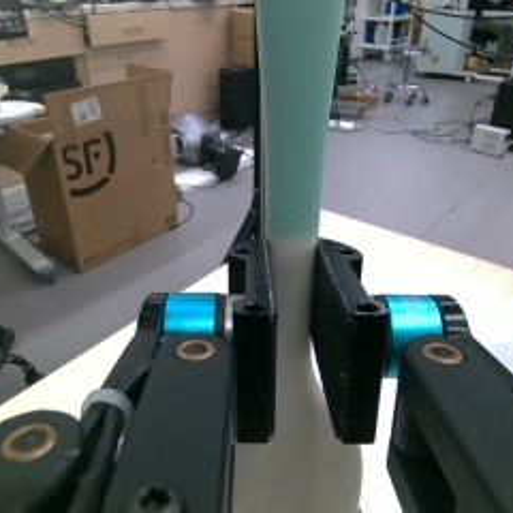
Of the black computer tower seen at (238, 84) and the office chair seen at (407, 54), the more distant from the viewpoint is the office chair.
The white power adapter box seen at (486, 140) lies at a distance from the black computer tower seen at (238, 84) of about 170.3 cm.
